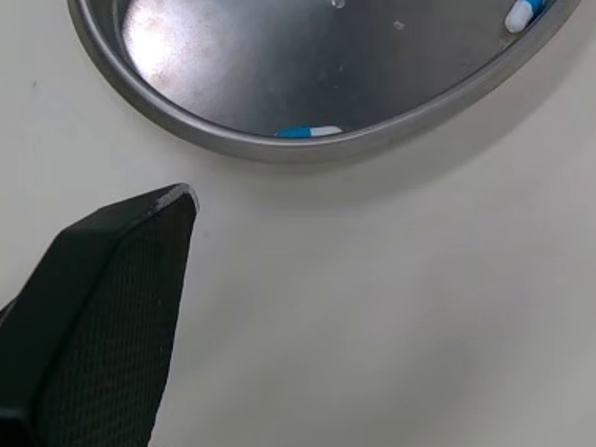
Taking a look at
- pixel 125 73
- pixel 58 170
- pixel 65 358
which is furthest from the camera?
pixel 58 170

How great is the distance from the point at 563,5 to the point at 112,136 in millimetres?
135

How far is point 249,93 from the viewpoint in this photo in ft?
0.589

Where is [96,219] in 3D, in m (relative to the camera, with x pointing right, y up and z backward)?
(-0.026, 0.001, -0.081)

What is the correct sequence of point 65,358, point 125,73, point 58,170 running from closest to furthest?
point 65,358, point 125,73, point 58,170

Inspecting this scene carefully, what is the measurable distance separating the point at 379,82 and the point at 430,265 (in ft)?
0.182

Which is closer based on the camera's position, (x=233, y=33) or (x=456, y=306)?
(x=456, y=306)

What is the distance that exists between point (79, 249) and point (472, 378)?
11.4 cm

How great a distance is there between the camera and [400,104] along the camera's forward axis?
17.7cm

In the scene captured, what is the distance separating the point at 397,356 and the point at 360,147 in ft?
0.180

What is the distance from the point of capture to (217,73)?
18.1 cm

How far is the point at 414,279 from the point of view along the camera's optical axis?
0.167 metres

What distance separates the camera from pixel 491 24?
181 mm

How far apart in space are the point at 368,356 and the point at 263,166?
0.060 m

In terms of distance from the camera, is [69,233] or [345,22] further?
[345,22]

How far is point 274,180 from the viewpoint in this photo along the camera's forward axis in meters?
0.175

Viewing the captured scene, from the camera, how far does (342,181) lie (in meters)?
0.175

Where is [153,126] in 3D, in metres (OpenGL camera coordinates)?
(-0.041, 0.028, -0.179)

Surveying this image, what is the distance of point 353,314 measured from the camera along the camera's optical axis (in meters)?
0.164

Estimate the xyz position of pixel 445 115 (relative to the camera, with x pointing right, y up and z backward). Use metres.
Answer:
(0.040, 0.029, -0.163)

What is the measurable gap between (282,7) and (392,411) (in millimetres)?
121

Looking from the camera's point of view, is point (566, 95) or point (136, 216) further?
point (566, 95)

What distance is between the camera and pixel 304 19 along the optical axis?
0.609ft
